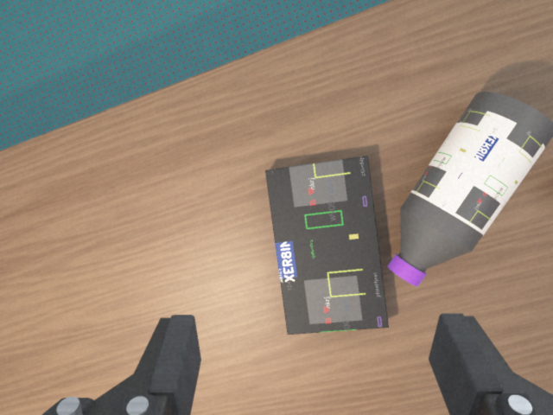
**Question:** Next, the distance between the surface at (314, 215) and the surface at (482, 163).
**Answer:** About 0.144 m

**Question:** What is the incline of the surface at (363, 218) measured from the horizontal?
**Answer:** About 0 degrees

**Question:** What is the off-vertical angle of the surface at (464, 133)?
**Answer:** About 34 degrees

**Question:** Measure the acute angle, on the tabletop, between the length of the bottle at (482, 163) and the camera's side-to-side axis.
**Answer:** About 59 degrees

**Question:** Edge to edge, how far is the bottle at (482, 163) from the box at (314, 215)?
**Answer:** About 0.008 m

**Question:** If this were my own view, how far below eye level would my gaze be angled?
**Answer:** About 80 degrees

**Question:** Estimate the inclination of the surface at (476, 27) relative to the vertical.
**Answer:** About 90 degrees

